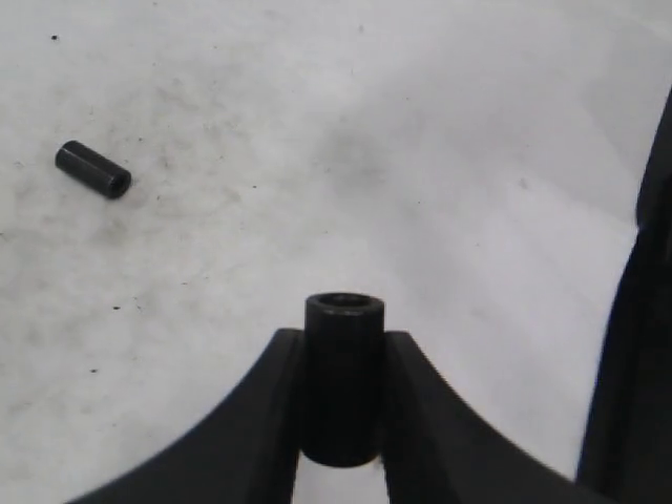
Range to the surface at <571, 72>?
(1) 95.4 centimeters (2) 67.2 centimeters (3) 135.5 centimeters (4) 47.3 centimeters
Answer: 4
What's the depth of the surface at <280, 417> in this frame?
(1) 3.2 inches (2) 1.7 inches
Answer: 1
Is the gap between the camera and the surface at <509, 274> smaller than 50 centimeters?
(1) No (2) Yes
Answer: 2
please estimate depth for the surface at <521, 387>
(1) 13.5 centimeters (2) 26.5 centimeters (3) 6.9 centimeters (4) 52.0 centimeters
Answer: 2
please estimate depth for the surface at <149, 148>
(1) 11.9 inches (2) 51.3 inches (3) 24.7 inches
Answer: 1
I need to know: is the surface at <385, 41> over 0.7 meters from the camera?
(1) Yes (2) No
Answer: 2
